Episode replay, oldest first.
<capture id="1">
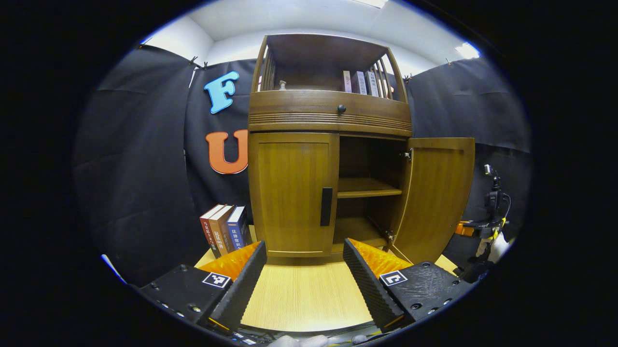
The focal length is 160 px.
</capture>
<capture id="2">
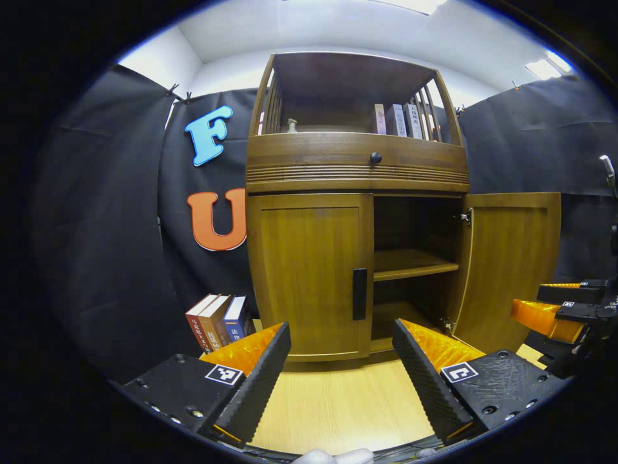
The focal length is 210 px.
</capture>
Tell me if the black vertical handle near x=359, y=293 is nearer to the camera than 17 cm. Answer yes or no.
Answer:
no
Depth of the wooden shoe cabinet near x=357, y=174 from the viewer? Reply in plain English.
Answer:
Close to 40.0 cm.
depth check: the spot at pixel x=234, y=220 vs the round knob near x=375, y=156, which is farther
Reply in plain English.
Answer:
The spot at pixel x=234, y=220 is deeper.
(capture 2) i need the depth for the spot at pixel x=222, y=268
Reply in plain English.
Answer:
I'd estimate 85.9 cm.
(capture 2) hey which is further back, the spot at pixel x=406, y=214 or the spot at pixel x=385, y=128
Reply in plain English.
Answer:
I think the spot at pixel x=406, y=214.
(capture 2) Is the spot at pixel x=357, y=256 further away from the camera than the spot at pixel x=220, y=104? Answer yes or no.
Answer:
no
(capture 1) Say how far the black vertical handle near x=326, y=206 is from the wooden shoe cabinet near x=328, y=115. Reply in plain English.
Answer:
approx 31.1 cm
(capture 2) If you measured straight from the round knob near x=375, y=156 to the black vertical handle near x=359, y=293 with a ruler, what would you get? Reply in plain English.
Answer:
Around 33.6 cm.
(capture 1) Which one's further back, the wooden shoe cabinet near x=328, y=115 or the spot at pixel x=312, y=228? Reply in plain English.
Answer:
The spot at pixel x=312, y=228 is the farther one.
